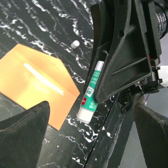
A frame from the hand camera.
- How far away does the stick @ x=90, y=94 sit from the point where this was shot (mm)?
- Approx. 177 mm
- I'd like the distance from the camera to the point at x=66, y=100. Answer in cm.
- Approx. 44.2 cm
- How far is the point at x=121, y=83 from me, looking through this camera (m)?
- Approx. 0.184 m
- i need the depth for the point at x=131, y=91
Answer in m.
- Approx. 0.596 m
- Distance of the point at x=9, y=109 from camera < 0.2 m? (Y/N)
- N
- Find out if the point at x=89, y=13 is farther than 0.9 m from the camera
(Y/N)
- N
